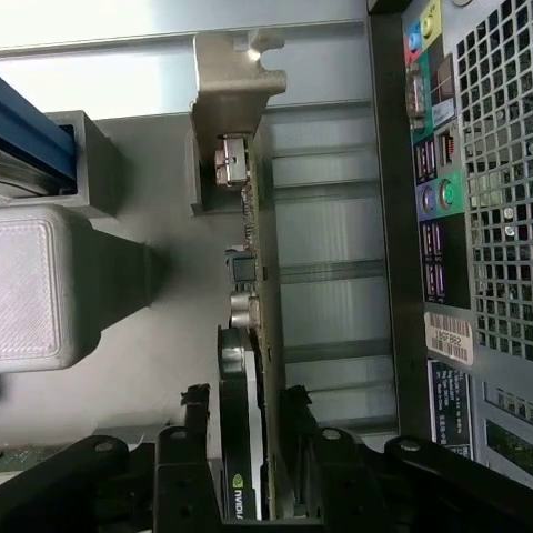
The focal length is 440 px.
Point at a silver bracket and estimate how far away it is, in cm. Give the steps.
Location: (237, 88)
Endpoints: (197, 97), (281, 92)
Size in pixels = sqrt((281 - 197)**2 + (97 - 92)**2) = 84 px
Real size ~ 1.8 cm
Distance = focal length * real size / size in pixels = 440 * 1.8 / 84 = 9.4 cm
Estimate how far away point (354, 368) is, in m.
0.218
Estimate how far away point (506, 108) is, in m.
0.134
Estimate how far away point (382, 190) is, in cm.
19.9
